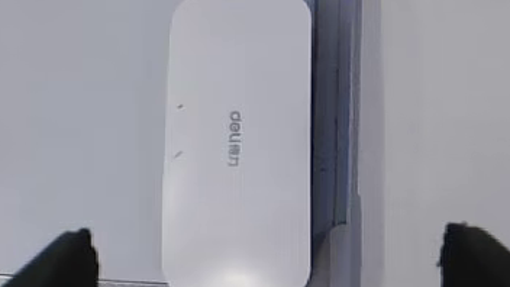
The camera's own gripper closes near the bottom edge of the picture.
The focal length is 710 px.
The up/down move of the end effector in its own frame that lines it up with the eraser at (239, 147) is 5.5 centimetres down.
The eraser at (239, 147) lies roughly 17.1 centimetres from the fingertips.
